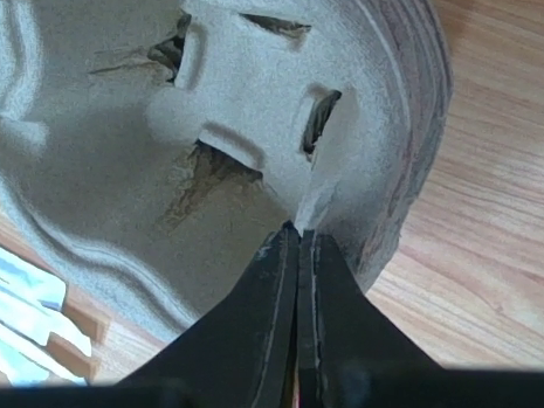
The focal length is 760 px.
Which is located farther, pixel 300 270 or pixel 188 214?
pixel 188 214

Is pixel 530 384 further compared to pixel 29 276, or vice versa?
pixel 29 276

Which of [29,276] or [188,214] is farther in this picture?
[29,276]

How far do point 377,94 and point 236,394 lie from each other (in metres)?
0.075

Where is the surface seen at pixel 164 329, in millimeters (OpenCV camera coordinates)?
(-26, 30, 185)

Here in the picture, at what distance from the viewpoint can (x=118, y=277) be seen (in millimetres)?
190

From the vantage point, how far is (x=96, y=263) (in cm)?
19.4

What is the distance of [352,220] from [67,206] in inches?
3.42

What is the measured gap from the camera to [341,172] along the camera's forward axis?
5.70 inches

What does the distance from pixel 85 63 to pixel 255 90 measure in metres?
0.044

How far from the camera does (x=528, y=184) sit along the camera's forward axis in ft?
0.665

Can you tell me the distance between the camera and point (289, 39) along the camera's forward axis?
0.188 m

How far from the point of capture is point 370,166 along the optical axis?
14.1cm

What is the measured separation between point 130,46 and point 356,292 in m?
0.118

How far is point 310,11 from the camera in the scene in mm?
132

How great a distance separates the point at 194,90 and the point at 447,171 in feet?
0.245

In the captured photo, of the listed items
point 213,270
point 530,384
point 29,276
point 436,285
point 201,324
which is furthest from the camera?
point 29,276

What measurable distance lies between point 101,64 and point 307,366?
0.135 meters

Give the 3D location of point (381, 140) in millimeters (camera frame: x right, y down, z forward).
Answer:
(20, -12, 138)

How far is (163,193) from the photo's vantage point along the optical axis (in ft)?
0.674

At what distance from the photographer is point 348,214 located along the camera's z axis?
146 mm

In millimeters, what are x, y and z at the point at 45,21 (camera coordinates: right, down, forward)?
(-53, -43, 177)

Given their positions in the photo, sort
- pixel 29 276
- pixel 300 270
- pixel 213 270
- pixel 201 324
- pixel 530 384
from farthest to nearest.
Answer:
1. pixel 29 276
2. pixel 213 270
3. pixel 300 270
4. pixel 201 324
5. pixel 530 384
